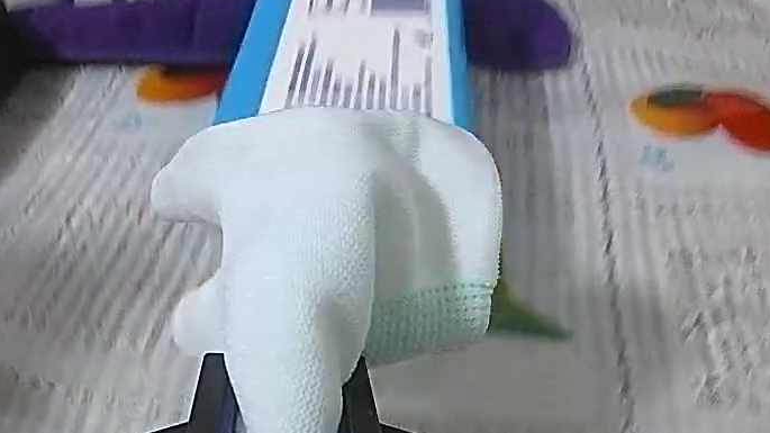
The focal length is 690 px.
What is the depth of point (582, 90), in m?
0.315
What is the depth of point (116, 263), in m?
0.269
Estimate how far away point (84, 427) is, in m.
0.216
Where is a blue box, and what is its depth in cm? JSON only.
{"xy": [340, 29], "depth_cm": 26.2}
